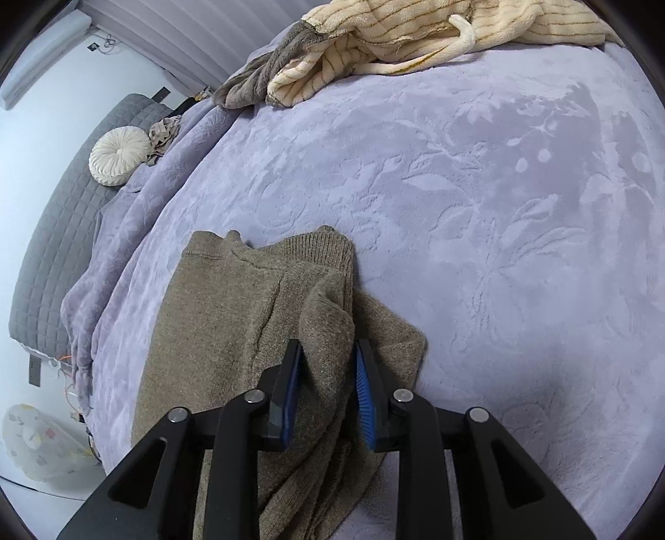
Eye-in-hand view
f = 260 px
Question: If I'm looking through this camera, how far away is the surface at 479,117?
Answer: Somewhere near 5.3 in.

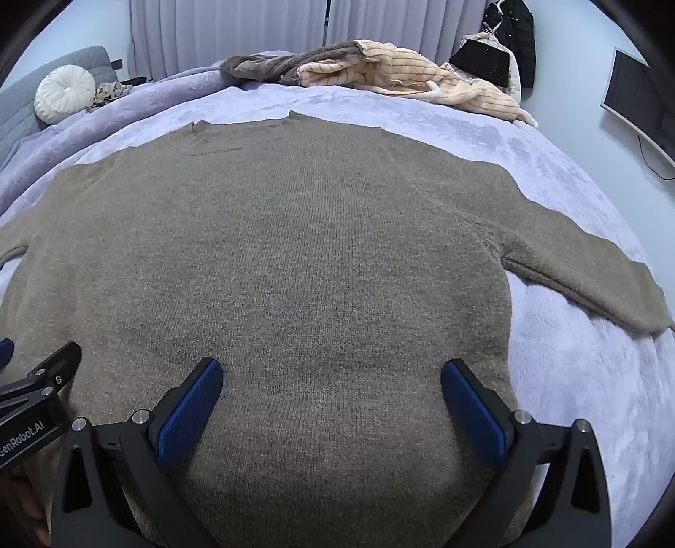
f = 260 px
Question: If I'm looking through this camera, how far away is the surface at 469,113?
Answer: Somewhere near 17.2 in.

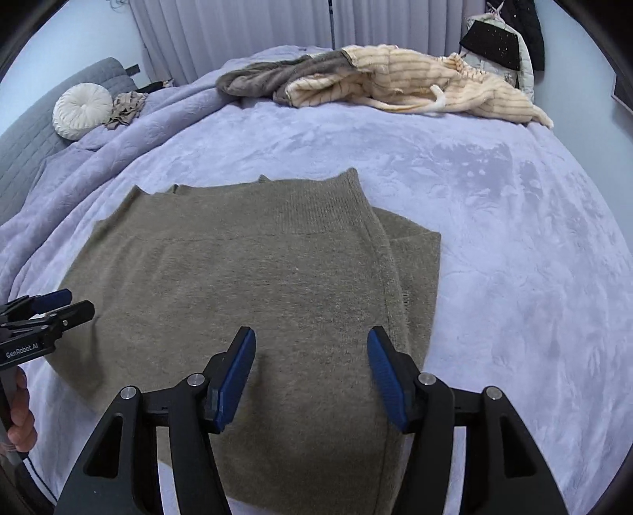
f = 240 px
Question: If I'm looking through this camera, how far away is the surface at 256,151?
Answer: Somewhere near 11.9 in.

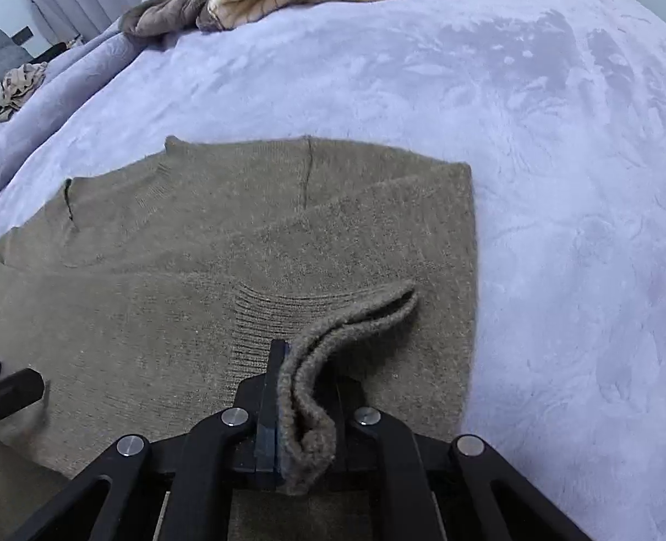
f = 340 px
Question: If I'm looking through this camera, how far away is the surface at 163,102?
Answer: Somewhere near 10.3 in.

